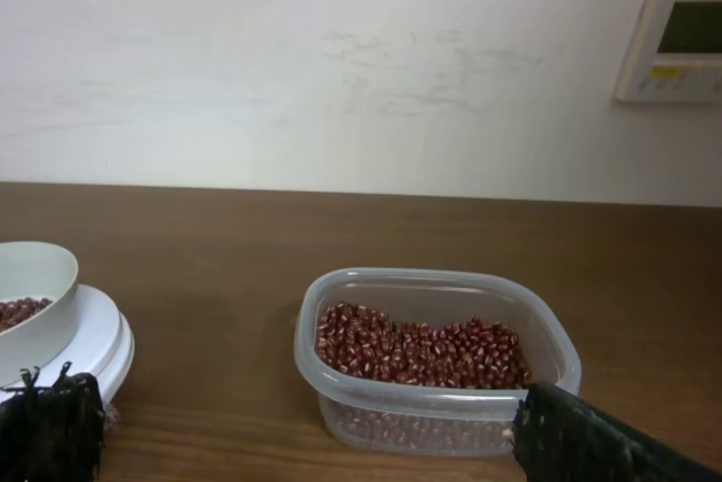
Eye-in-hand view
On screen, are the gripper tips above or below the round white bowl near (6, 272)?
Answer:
below
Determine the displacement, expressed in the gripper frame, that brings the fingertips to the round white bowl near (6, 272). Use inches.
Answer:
9.2 in to the left / 3.4 in down / 8.3 in forward
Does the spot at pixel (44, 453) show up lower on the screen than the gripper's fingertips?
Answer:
yes
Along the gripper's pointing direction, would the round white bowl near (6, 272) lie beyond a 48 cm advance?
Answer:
no
